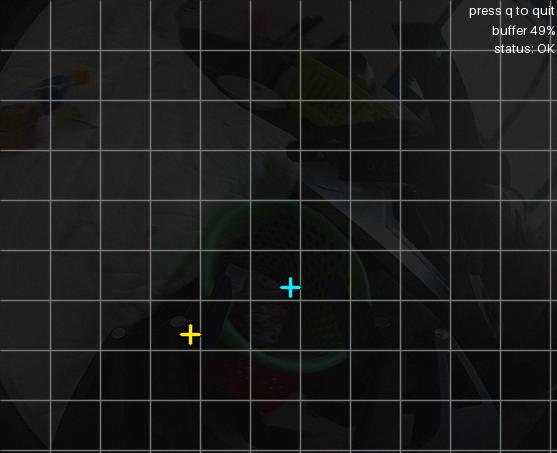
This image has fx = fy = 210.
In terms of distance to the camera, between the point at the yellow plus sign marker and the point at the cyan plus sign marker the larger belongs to the point at the cyan plus sign marker.
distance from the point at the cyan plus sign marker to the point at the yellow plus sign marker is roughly 42.2 cm
